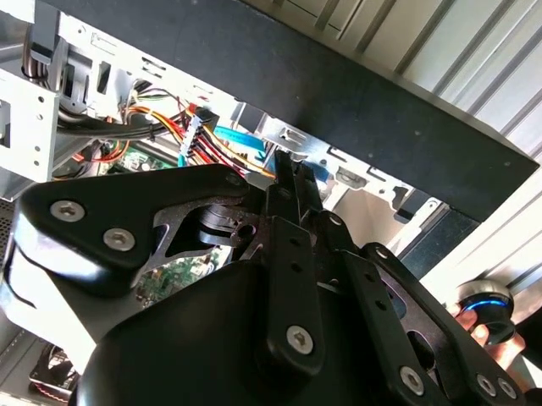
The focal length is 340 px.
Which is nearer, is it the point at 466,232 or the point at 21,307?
the point at 21,307

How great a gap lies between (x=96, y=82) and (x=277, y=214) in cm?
23.0

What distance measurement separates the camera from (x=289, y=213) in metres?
0.113

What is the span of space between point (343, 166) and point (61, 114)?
0.583 feet

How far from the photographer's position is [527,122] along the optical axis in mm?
306

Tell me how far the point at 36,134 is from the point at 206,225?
5.04 inches

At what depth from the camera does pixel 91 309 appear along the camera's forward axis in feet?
0.224

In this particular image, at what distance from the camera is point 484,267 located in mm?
402

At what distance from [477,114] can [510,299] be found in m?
0.244

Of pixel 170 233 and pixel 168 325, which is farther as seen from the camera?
pixel 170 233

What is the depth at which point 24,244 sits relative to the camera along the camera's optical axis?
70mm

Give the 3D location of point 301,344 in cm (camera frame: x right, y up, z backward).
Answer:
(0.6, -2.7, -6.3)

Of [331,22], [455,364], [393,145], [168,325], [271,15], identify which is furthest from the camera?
[331,22]

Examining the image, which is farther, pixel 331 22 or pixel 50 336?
pixel 331 22

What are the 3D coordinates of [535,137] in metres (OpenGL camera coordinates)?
(0.251, 0.060, -0.313)

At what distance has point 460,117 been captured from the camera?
0.148m

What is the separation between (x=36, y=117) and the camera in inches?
6.78

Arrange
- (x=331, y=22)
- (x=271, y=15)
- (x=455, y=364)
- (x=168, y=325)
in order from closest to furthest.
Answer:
(x=168, y=325)
(x=455, y=364)
(x=271, y=15)
(x=331, y=22)

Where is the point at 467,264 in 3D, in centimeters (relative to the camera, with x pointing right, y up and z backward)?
(23.9, -7.7, -40.3)

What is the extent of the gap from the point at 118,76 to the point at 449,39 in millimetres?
271

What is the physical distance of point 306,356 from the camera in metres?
0.061

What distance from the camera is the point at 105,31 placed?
0.135 metres

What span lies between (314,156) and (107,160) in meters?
0.239
